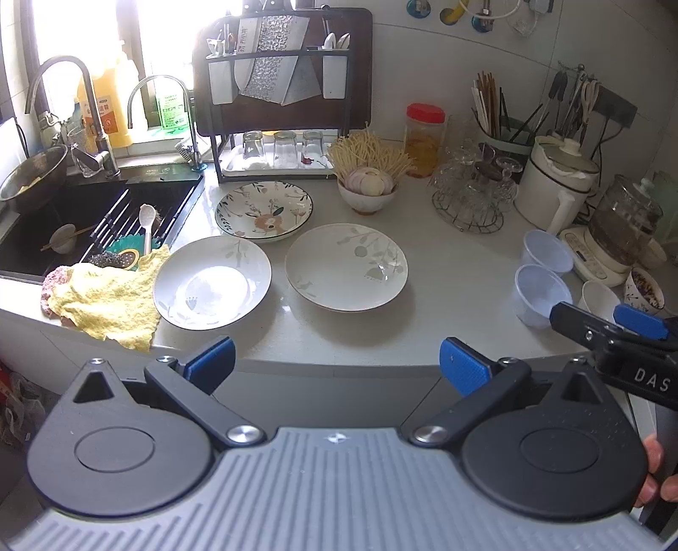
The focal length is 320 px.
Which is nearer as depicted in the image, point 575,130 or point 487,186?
point 487,186

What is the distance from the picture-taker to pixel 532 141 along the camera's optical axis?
66.5cm

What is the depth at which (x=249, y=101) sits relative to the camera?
2.028ft

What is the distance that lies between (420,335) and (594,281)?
0.385 metres

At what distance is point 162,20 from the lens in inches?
23.66

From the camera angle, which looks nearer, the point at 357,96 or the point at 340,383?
the point at 340,383

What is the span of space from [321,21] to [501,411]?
67.2 centimetres

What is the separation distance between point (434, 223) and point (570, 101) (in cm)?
51.9

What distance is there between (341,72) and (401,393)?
23.46 inches

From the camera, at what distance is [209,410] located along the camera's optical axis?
6.7 cm

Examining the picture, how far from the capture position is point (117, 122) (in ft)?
2.259

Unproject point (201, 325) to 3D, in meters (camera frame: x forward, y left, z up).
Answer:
(0.410, 0.189, -0.083)

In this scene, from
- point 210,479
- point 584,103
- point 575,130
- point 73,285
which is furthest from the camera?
point 575,130

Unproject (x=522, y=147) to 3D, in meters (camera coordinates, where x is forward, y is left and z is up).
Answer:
(0.651, -0.457, 0.293)

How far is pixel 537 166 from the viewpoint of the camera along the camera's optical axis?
23.11 inches

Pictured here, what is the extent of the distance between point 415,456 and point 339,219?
574 mm

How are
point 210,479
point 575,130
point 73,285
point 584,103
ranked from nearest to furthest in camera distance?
point 210,479
point 73,285
point 584,103
point 575,130

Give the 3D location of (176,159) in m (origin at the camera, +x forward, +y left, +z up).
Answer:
(0.773, 0.448, 0.297)

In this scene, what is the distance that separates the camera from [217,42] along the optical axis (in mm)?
461

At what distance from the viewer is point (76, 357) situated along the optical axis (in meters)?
0.553

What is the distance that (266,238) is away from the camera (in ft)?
1.697

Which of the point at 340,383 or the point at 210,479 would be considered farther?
the point at 340,383

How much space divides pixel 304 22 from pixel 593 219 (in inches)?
28.89
